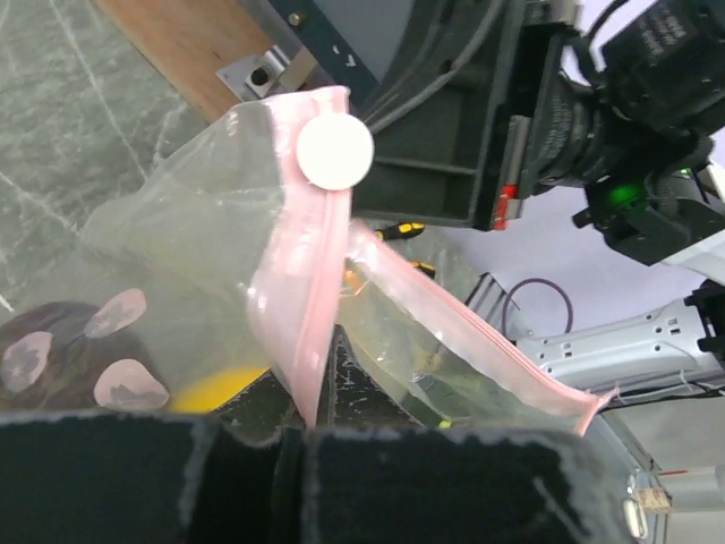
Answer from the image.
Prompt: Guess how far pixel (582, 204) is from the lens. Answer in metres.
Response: 0.745 metres

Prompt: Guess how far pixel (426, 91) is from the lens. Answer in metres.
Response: 0.191 metres

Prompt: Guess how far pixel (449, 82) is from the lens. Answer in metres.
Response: 0.197 metres

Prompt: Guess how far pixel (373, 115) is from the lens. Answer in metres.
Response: 0.196 metres

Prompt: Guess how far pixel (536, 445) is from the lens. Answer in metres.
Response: 0.034 metres

